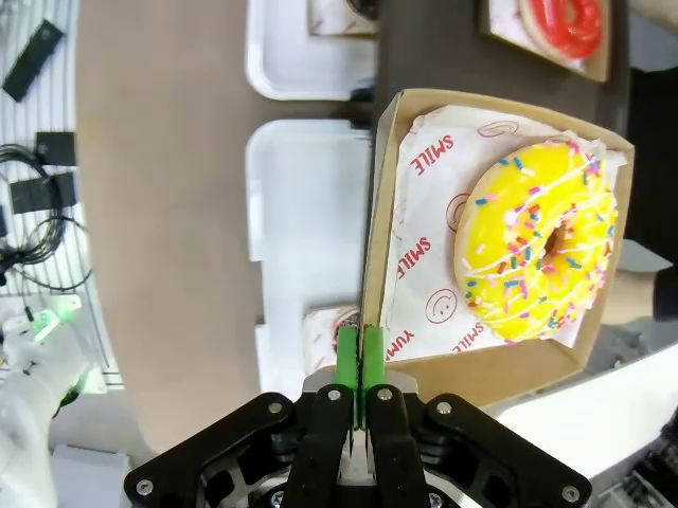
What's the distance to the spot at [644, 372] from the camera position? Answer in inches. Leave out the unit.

34.6

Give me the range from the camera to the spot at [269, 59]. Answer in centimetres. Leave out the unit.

42.3

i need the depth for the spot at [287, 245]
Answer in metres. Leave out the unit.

0.514

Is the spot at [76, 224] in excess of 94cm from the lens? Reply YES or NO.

NO.

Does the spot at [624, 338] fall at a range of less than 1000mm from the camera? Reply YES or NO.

NO.

